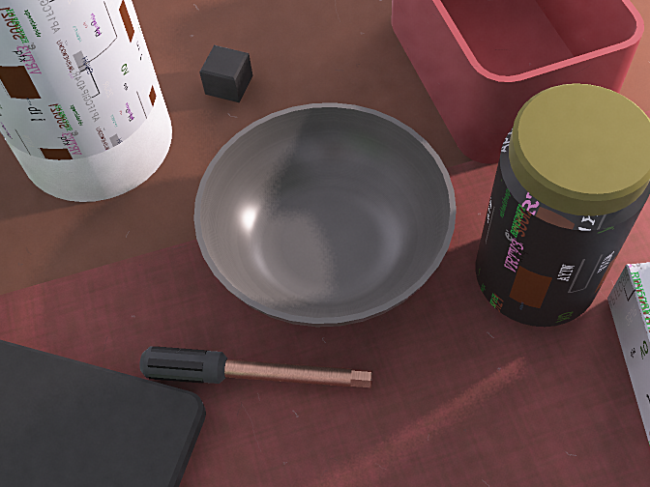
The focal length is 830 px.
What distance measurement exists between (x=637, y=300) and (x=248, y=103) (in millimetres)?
254

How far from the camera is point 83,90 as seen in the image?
0.402 m

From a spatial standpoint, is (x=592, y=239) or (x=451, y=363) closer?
(x=592, y=239)

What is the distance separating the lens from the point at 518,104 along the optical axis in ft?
1.413

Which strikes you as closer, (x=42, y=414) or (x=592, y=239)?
(x=592, y=239)

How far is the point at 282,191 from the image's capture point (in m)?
0.461

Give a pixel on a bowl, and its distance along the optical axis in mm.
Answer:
(325, 214), 457 mm

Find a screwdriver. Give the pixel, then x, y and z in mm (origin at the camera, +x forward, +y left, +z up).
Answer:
(223,368), at (404, 49, -60)

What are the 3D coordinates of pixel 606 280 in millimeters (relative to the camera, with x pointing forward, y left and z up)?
(433, -149, -20)

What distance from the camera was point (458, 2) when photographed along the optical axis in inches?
21.05

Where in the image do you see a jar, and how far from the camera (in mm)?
(564,201), 324 mm

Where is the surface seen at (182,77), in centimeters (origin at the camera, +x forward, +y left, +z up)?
(51.8, 8.8, 10.2)

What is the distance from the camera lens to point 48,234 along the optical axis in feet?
1.525

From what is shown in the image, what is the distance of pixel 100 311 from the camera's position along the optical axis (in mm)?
437

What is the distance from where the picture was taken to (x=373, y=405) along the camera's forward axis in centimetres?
40.5

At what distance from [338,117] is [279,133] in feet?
0.109

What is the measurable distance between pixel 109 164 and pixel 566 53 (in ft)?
0.923

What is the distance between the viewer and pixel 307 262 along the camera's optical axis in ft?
1.450

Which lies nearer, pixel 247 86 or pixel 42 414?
pixel 42 414

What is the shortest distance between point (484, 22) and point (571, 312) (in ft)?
0.700

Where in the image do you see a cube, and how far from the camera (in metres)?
[226,73], 0.489 metres
